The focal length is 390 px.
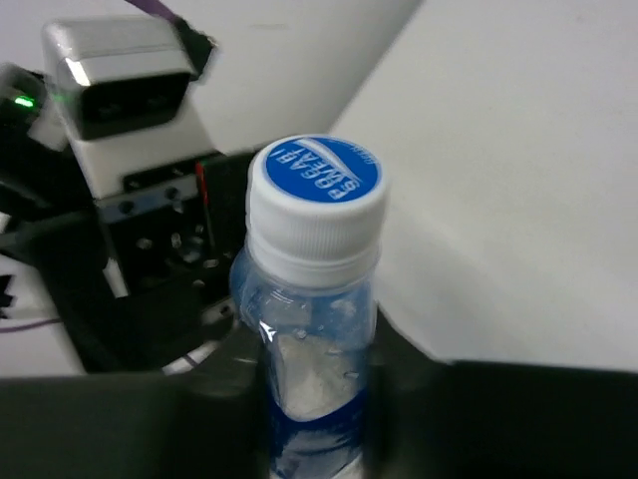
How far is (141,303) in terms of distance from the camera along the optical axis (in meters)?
0.171

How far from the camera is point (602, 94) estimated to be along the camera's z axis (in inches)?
16.00

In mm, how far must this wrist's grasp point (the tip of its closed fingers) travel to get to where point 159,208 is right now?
74

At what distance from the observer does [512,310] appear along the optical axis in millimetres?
388

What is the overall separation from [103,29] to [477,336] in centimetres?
39.5

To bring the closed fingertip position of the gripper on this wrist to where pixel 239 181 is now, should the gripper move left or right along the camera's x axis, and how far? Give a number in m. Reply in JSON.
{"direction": "left", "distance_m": 0.036}

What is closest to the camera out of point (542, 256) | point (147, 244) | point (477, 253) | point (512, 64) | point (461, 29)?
point (147, 244)

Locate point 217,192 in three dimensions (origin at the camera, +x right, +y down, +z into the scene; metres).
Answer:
(-0.046, -0.022, 0.171)

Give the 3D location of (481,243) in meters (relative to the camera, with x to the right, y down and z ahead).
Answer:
(0.177, 0.002, 0.438)

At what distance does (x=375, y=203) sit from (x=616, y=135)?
1.358 feet

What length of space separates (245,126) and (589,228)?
0.614m

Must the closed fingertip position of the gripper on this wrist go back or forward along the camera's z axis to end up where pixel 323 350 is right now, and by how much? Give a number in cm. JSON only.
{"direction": "back", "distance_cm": 4.9}

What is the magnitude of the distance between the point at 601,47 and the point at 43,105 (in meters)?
0.523

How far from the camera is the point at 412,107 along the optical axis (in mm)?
605

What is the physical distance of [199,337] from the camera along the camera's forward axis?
0.621ft

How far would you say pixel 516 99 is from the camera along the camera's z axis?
0.478 metres

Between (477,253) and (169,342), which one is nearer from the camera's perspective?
(169,342)

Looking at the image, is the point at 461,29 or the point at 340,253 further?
the point at 461,29

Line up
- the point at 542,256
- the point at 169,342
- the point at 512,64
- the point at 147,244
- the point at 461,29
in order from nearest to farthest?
the point at 147,244 → the point at 169,342 → the point at 542,256 → the point at 512,64 → the point at 461,29

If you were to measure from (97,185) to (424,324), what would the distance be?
382mm

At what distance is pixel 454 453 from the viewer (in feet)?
0.175

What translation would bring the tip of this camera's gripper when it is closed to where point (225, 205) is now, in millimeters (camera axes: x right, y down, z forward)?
(-42, -40, 25)

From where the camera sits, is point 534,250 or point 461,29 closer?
point 534,250

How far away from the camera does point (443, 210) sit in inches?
19.35

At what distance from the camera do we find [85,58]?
12.9 centimetres

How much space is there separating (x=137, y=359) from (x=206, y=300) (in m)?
0.040

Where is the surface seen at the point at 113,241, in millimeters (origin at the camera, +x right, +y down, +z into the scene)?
(-83, 0, 153)
